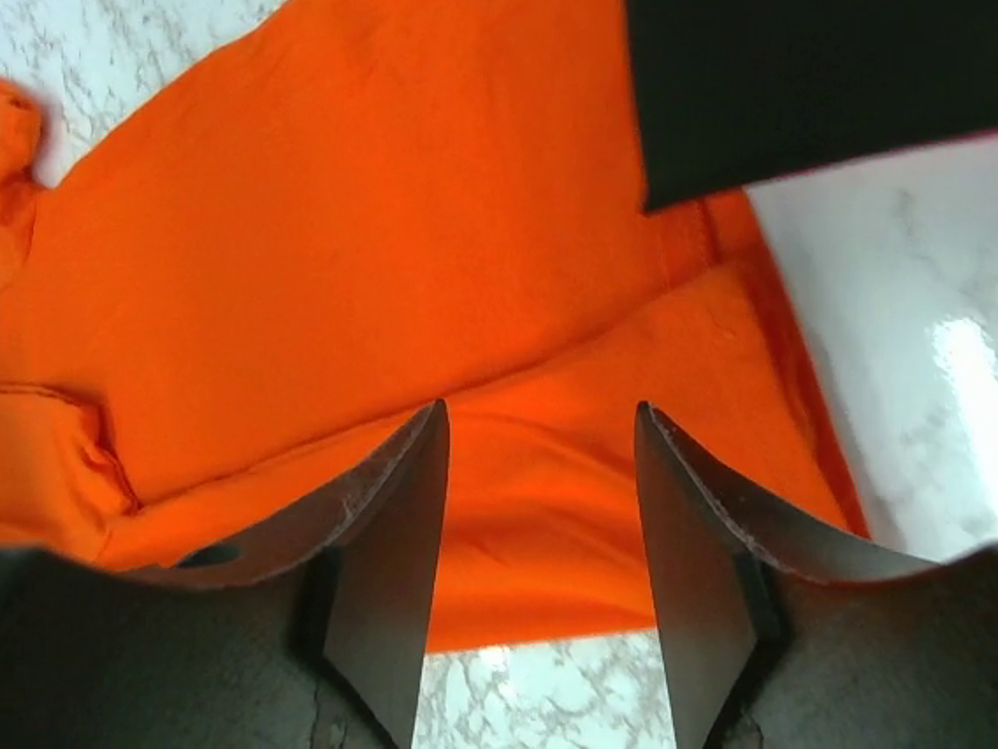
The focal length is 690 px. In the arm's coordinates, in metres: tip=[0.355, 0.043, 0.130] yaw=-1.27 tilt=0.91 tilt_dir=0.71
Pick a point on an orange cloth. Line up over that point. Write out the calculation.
Orange cloth: at (369, 217)
Where the gripper would land: (677, 371)
Offset right in the picture: about -0.141 m
Offset up in the picture: about 0.062 m
Picture right, in the arm's axes = (cos(yaw), sin(yaw)) = (cos(-1.27), sin(-1.27)) = (0.296, -0.955)
Picture up, in the arm's axes = (-sin(yaw), cos(yaw)) = (0.955, 0.296)
Move = offset right * picture right + offset up * picture up = -0.141 * (0.296, -0.955) + 0.062 * (0.955, 0.296) = (0.017, 0.153) m
New position = tip + move = (0.355, 0.043) + (0.017, 0.153) = (0.372, 0.196) m
Distance to move = sqrt(0.017^2 + 0.153^2) = 0.154 m
Lined up to begin with (within 0.02 m)? 0.154 >= 0.02, so no
